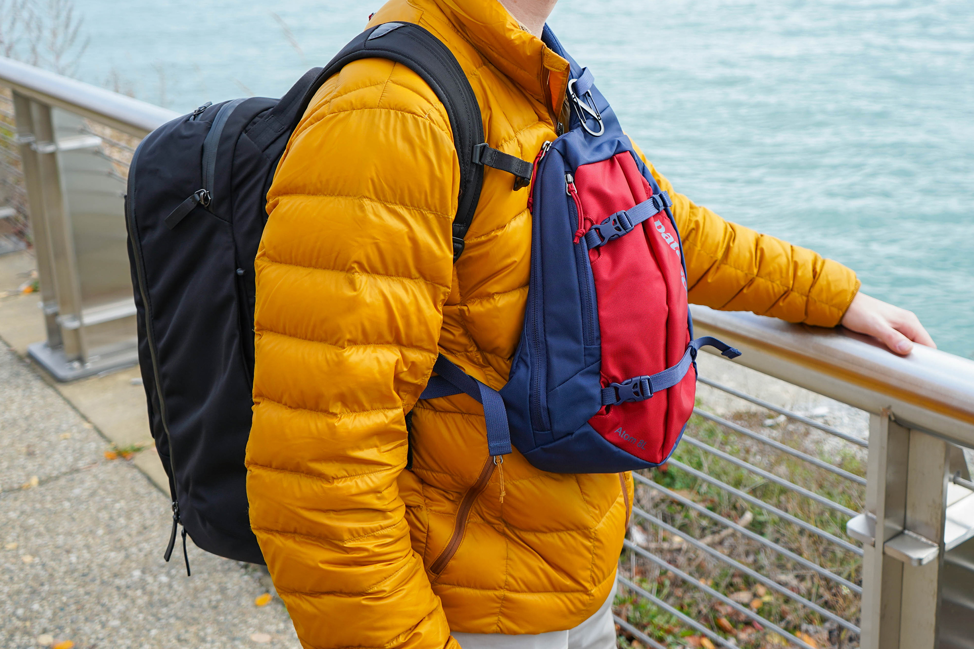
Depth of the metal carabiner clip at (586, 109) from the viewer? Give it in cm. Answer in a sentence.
The metal carabiner clip at (586, 109) lies at roughly 122.8 cm from the camera.
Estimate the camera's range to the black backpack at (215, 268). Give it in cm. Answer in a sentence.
The black backpack at (215, 268) has a depth from the camera of 123.3 cm.
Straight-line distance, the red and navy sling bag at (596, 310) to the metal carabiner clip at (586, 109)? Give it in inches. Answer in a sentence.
The metal carabiner clip at (586, 109) lies at a distance from the red and navy sling bag at (596, 310) of about 7.9 in.
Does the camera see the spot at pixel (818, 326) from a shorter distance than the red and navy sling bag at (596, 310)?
no
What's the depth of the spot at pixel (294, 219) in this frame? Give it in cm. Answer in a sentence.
In this image, the depth of the spot at pixel (294, 219) is roughly 109.8 cm.
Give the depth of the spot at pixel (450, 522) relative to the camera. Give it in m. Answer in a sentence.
From where the picture was taken, the spot at pixel (450, 522) is about 1.235 m away.
